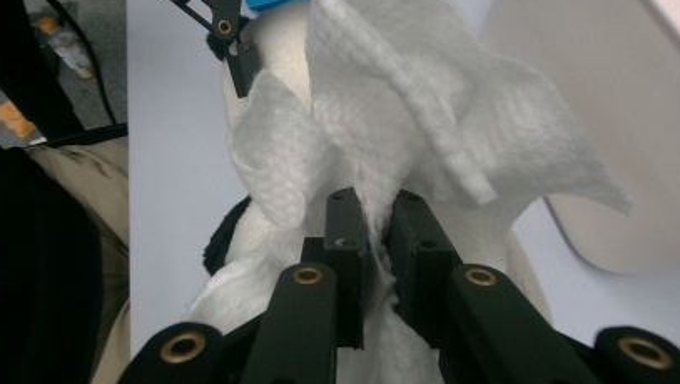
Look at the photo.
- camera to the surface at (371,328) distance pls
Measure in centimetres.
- Close to 8.6 centimetres.
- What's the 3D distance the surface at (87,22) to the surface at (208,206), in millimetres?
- I get 1391 millimetres.
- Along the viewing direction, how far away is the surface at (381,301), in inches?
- Roughly 3.5 inches.
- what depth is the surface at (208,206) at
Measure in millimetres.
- Close to 281 millimetres.
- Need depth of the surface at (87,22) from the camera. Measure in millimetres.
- Somewhere near 1255 millimetres.
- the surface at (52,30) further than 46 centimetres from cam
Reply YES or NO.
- YES.
